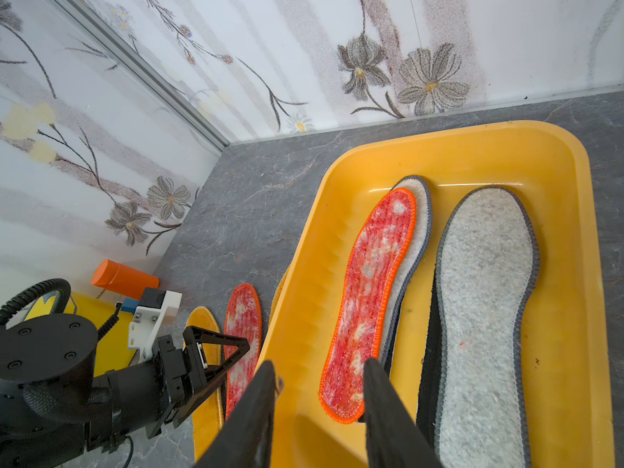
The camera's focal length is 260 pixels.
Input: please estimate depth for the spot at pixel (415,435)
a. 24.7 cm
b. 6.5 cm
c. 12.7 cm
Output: b
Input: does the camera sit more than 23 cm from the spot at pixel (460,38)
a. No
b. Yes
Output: b
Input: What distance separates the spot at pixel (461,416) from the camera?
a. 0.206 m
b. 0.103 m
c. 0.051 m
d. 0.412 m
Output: a
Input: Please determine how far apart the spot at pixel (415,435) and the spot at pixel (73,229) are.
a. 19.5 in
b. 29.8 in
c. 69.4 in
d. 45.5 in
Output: b
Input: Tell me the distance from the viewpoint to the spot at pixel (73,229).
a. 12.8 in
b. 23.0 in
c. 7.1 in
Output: b
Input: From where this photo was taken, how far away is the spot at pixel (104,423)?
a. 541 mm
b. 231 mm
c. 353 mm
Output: b
